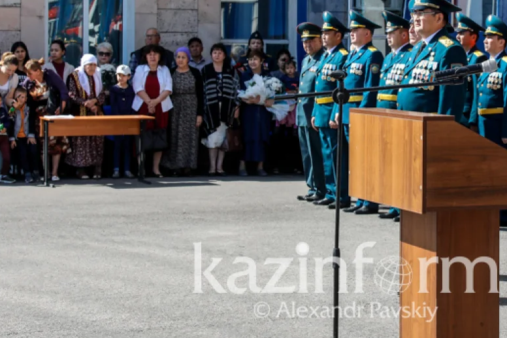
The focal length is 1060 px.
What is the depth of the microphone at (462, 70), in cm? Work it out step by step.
Opposite edges: (434, 79), (496, 64)
Real span across the view ≈ 29.1 cm
Span in the image = √((496 − 434)² + (79 − 64)²) = 64 px
Distance = focal length × real span ÷ span in the image = 1060 × 29.1 ÷ 64 = 482.0 cm
